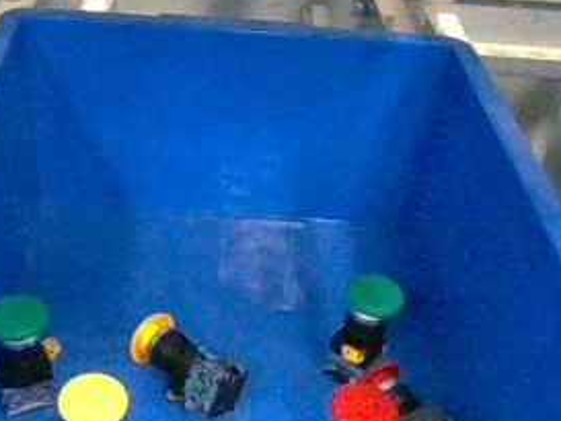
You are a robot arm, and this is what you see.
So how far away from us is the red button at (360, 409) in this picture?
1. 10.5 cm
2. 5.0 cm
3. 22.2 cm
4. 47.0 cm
4
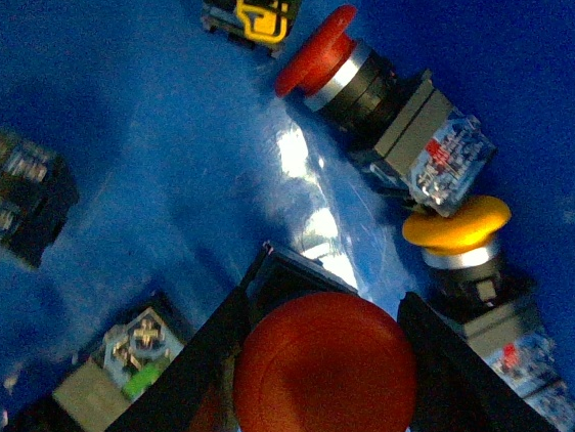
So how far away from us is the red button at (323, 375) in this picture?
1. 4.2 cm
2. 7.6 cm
2
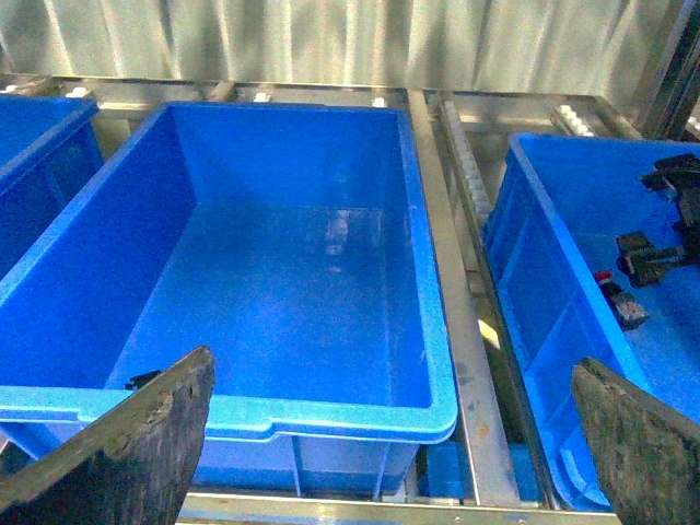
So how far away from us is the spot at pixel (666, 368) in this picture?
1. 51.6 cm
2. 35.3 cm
1
